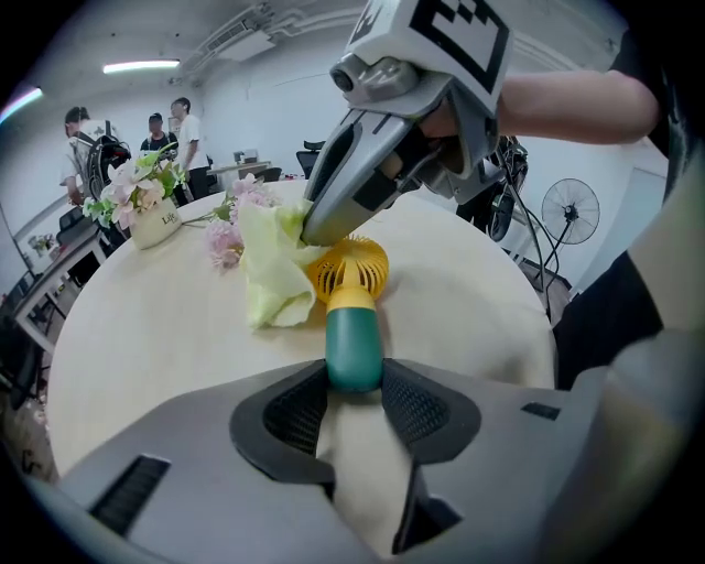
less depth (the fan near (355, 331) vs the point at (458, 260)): The fan near (355, 331)
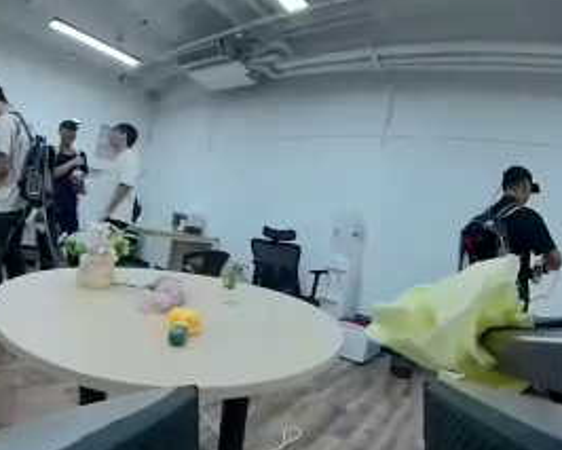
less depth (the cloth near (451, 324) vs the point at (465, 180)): The cloth near (451, 324)
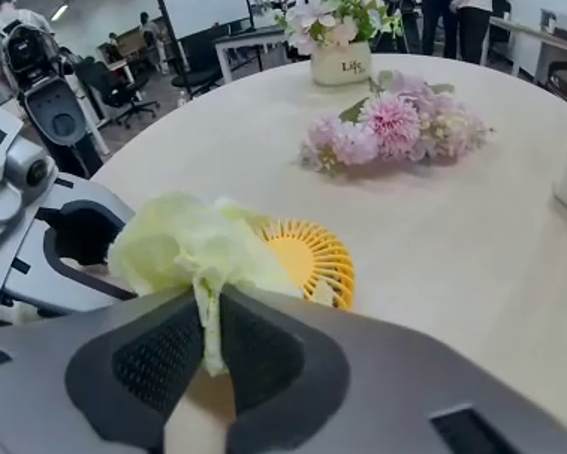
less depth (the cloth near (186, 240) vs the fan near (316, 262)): The cloth
